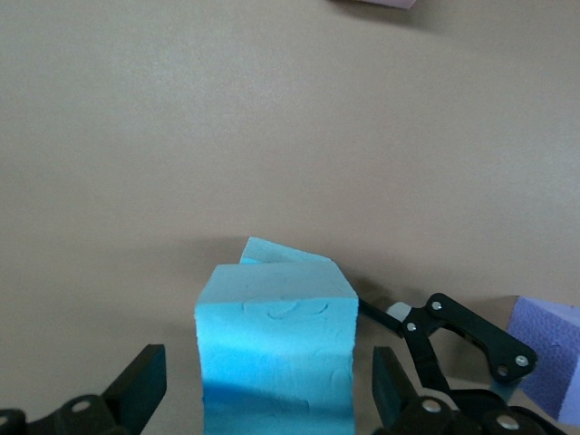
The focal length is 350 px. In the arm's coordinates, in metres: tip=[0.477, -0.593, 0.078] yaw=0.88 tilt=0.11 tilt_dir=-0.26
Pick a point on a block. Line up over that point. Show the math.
Block: pixel (546, 325)
Going straight down, the gripper lands at: (270, 354)
Offset right in the image ~ 0.180 m
Offset up in the image ~ -0.021 m, ignoring height (the point only appears above the landing spot because of the viewpoint)
Image right, in the arm's axes = (cos(yaw), sin(yaw)) = (cos(0.88), sin(0.88)) = (0.637, 0.771)
Image up, in the arm's axes = (-sin(yaw), cos(yaw)) = (-0.771, 0.637)
Move = offset right * image right + offset up * image up = 0.180 * (0.637, 0.771) + (-0.021) * (-0.771, 0.637) = (0.131, 0.125) m
Goal = tip + move = (0.477, -0.593) + (0.131, 0.125) = (0.608, -0.468) m
Length of the move = sqrt(0.131**2 + 0.125**2) = 0.181 m
Already lined up (within 0.02 m)? 0.181 >= 0.02, so no
